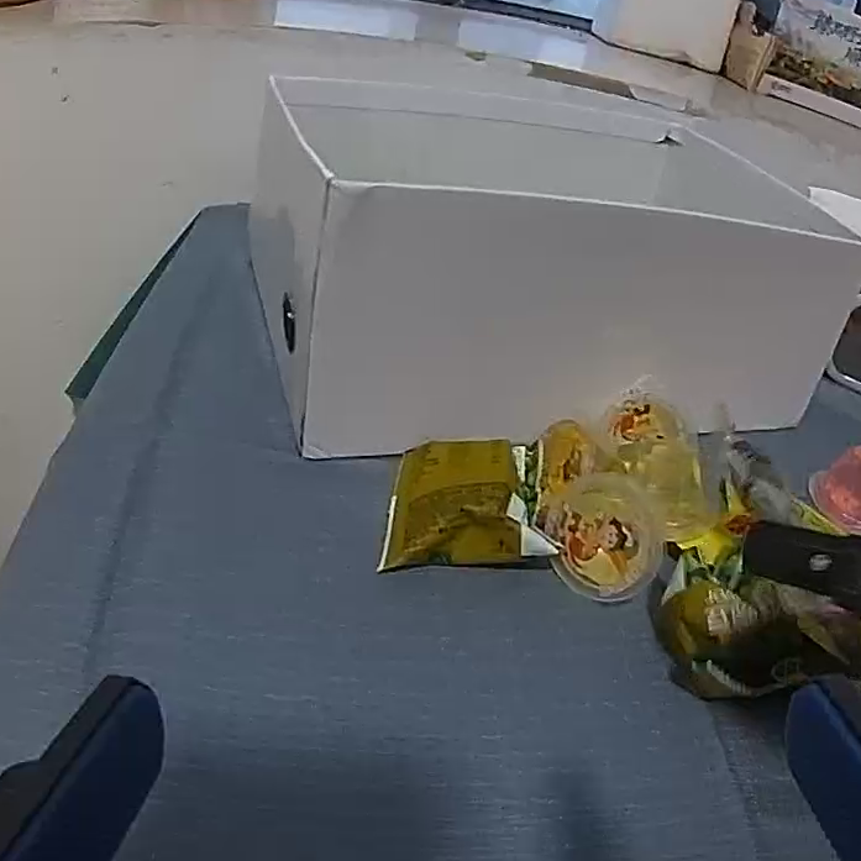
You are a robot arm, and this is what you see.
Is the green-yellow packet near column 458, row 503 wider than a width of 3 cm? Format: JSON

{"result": true}

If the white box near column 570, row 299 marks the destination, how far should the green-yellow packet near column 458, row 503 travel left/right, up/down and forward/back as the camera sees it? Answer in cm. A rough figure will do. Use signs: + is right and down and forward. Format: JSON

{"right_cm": 4, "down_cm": -8, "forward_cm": 3}

